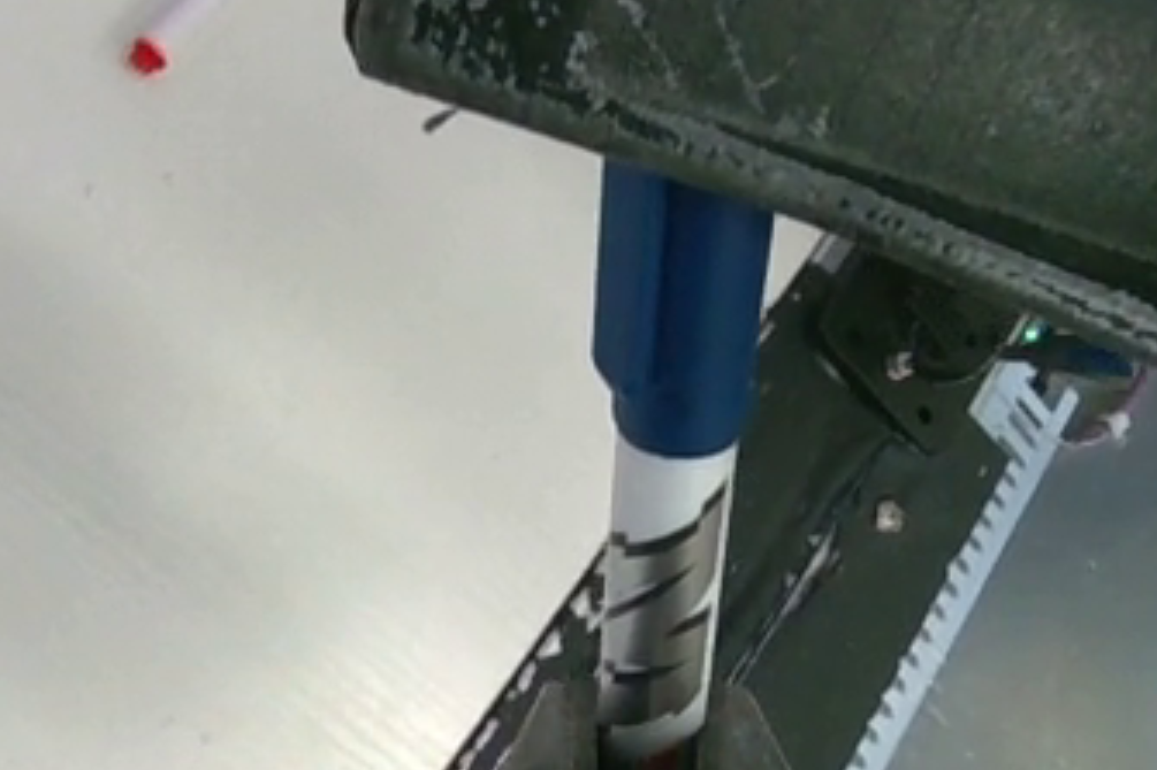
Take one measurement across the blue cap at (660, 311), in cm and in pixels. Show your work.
Real size: about 1.2 cm
Edges: (595, 306), (756, 320)
Size in pixels = sqrt((756 - 595)^2 + (320 - 306)^2) = 162 px
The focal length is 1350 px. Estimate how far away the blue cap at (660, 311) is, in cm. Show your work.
Distance = focal length * real size / size in pixels = 1350 * 1.2 / 162 = 10.0 cm
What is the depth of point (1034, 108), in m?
0.081
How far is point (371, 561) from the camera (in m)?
0.372
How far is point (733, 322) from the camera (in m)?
0.101
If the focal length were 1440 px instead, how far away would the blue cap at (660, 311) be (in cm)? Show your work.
Distance = focal length * real size / size in pixels = 1440 * 1.2 / 162 = 10.7 cm
